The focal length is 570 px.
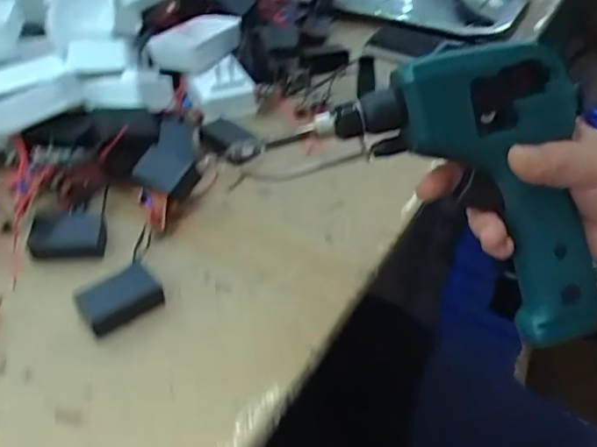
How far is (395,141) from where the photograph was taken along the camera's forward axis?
303 millimetres

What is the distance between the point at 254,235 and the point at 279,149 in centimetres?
12.4

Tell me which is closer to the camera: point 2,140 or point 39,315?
point 39,315

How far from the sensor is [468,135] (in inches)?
11.86

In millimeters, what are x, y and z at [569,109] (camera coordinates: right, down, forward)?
(140, -59, 300)

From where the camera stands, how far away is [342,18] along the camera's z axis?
68.3 cm

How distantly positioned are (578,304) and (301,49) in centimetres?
38.0

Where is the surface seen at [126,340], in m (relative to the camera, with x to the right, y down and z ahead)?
(-0.104, 0.071, 0.338)

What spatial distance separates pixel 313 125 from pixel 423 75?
0.060 m

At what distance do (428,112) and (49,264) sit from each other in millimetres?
267

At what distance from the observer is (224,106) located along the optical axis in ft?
1.688

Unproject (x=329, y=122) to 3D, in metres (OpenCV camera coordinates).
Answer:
(0.016, -0.052, 0.289)

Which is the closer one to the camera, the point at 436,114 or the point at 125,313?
the point at 436,114

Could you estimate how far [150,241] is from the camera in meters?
0.386

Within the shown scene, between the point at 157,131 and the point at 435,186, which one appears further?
the point at 157,131

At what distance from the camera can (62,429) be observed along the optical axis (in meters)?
0.295

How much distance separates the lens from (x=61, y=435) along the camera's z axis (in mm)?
292

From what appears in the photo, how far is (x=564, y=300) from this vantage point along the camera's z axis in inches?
12.61

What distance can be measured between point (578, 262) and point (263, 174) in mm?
179

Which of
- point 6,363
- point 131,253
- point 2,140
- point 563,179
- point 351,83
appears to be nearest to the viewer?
point 563,179

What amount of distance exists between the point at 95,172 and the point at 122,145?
0.103 ft

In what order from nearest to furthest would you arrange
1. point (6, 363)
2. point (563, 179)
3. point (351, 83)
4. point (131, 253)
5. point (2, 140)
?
point (563, 179), point (6, 363), point (131, 253), point (2, 140), point (351, 83)

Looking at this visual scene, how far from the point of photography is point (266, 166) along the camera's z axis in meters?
0.295
